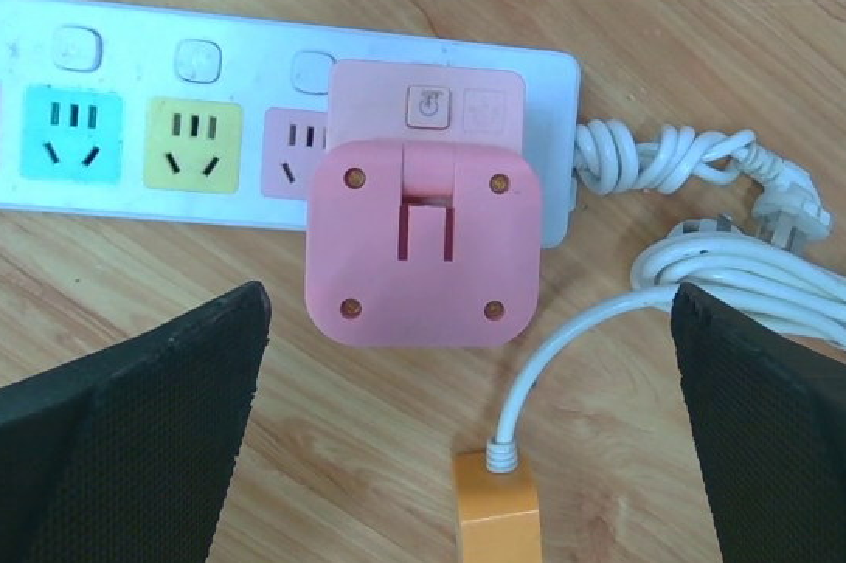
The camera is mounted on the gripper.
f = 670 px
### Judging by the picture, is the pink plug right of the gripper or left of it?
left

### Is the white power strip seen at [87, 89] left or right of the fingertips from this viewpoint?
left

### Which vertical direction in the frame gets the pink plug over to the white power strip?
up

